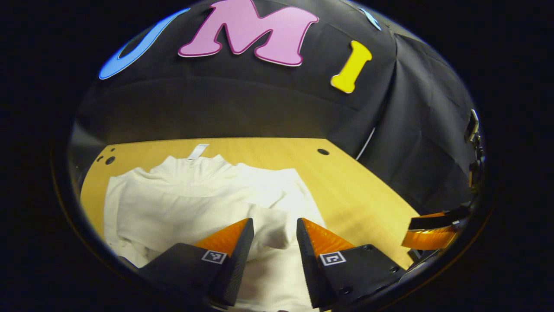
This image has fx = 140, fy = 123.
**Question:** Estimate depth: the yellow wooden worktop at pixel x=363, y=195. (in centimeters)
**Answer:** 35.9

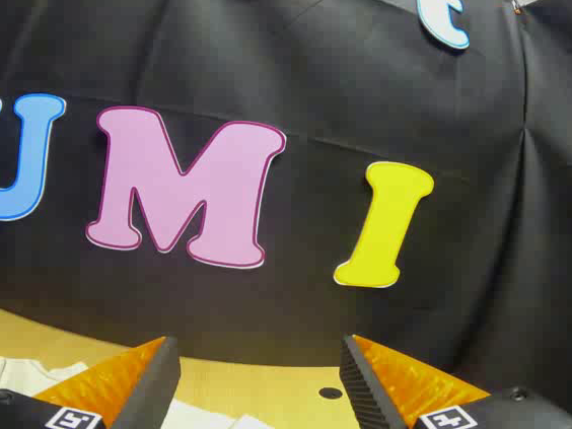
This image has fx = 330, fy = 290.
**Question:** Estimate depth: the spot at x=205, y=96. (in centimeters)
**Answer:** 55.3

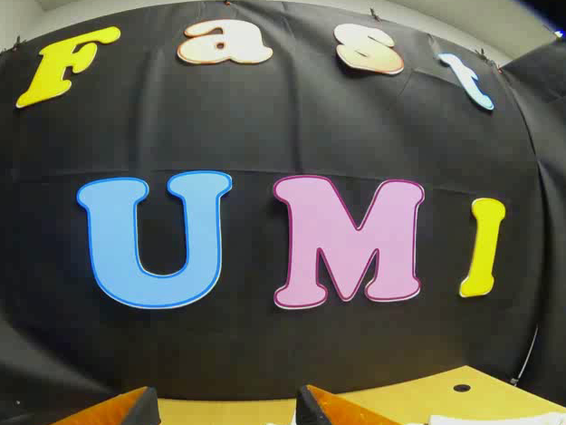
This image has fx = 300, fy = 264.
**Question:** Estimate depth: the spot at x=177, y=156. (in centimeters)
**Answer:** 57.6

